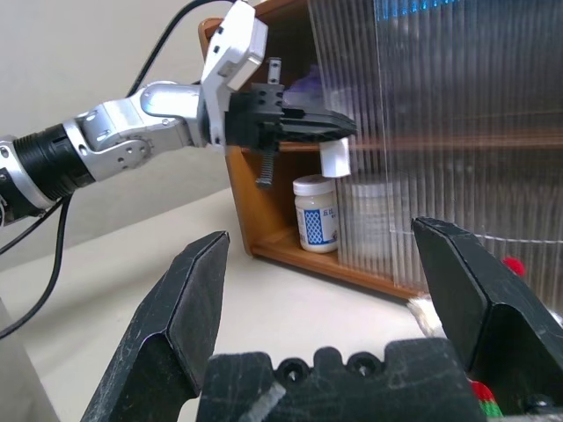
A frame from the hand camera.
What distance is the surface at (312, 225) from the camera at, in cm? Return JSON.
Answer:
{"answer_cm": 43}
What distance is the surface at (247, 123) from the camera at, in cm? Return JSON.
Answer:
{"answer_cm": 30}
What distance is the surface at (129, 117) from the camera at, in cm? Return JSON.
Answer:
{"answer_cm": 28}
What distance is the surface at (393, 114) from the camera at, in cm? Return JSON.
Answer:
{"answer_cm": 30}
